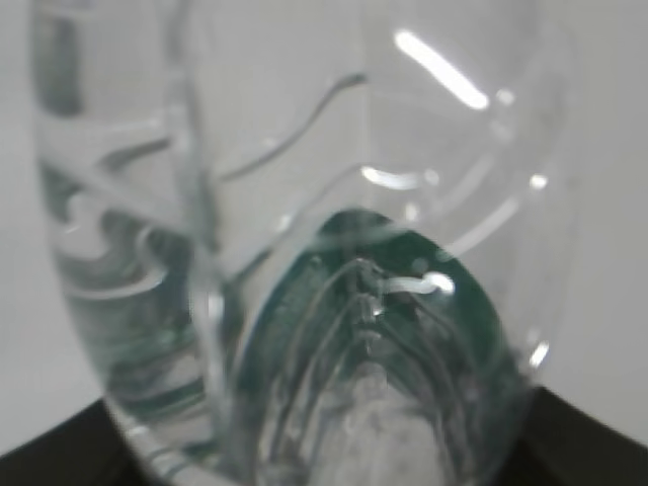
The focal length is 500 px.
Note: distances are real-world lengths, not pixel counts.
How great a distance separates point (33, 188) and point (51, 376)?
0.110 meters

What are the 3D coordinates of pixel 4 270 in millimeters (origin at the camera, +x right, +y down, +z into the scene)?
(-165, 24, 257)

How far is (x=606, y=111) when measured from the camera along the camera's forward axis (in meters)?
0.347

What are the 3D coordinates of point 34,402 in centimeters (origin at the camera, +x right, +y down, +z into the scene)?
(-16.4, 10.0, 28.2)

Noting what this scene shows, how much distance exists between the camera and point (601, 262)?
33.9 centimetres

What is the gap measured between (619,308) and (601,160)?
0.330 feet

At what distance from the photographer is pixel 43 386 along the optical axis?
28.7cm

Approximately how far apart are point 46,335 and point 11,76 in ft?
0.467

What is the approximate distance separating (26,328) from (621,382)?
363 millimetres

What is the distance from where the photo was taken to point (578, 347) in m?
0.336

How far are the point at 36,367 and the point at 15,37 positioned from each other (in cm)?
17.7

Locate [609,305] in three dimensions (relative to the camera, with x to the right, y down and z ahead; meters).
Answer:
(0.189, 0.054, 0.335)

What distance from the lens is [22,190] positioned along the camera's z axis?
0.865 ft

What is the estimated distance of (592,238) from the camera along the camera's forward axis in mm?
341

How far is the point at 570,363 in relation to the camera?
33.6cm

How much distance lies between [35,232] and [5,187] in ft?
0.096

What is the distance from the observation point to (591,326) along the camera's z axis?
1.103 feet

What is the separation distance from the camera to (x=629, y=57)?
344 millimetres
